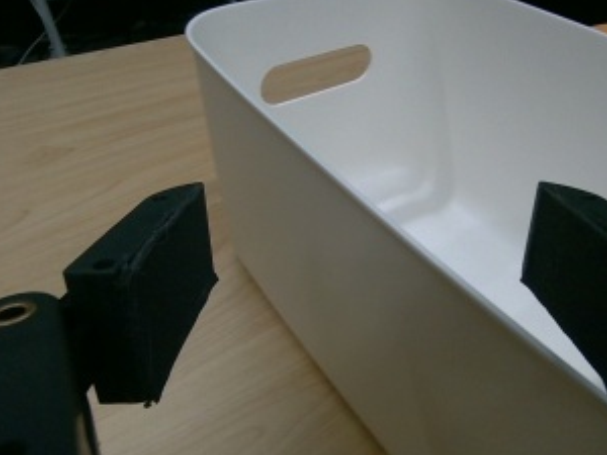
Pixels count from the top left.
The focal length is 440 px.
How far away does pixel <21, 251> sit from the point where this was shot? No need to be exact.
12 inches.
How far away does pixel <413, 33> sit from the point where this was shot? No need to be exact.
11 inches.
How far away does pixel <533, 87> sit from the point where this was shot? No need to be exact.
10 inches.
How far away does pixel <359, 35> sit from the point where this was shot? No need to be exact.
11 inches.
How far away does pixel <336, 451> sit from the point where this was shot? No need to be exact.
8 inches.
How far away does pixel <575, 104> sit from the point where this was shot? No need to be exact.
9 inches.
